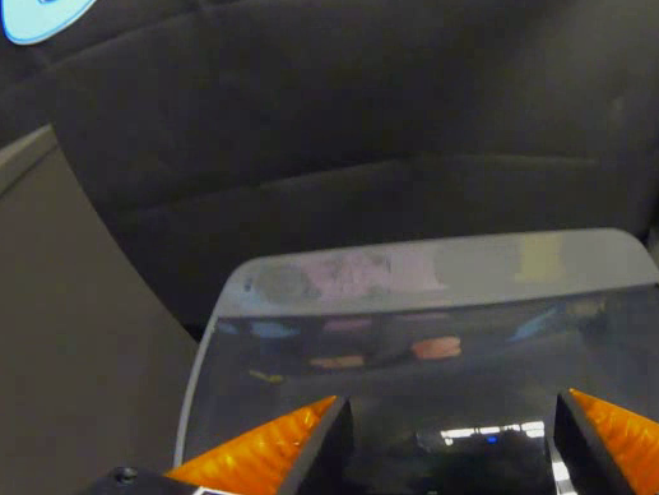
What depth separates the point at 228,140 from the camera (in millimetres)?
677

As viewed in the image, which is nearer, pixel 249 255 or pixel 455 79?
pixel 455 79

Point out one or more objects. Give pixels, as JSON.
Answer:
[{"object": "top-loading washing machine", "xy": [444, 272]}]

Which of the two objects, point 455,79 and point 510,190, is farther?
point 510,190

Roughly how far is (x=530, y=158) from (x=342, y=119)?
334 mm

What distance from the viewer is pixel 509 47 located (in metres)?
0.52

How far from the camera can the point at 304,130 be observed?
65.6cm

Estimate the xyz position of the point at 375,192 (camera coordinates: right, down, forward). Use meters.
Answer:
(0.078, -0.111, 0.723)

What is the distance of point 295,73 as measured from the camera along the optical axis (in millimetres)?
590

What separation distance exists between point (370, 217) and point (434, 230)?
12.6cm

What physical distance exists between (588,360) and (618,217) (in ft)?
2.16

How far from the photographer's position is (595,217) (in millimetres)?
717

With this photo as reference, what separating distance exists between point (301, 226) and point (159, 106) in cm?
36.5

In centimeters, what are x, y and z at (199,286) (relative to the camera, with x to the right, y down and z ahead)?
(-30.1, 9.9, 92.0)

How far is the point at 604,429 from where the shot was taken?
0.10 meters

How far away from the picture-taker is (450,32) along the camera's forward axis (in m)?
0.52

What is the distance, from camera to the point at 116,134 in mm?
672

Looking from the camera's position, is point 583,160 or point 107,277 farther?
point 583,160
